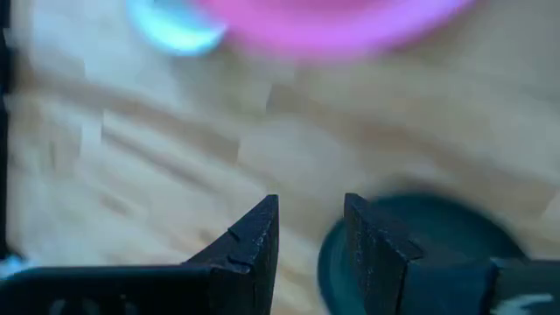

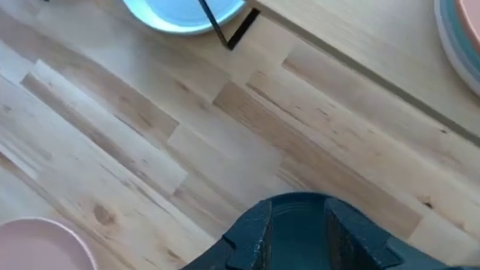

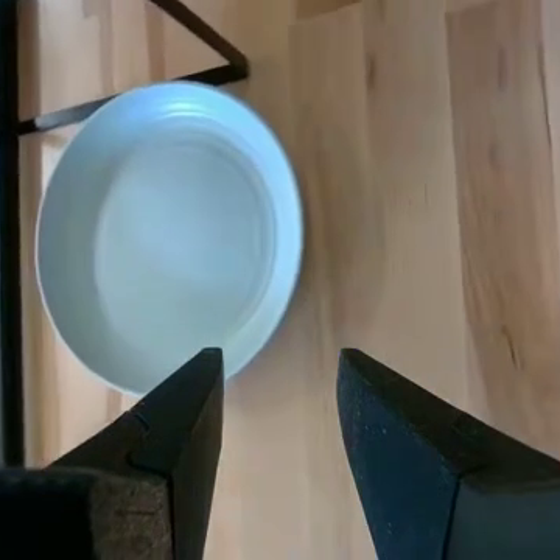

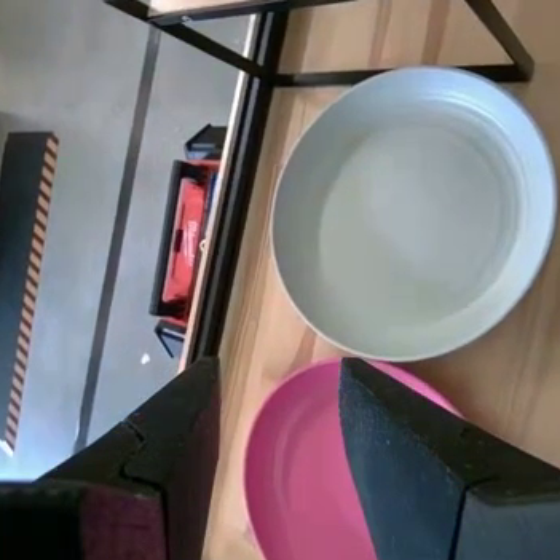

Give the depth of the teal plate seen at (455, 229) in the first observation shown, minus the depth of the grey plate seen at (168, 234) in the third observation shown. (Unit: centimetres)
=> -6.1 centimeters
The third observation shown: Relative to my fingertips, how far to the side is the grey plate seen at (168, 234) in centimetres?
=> left by 5.9 centimeters
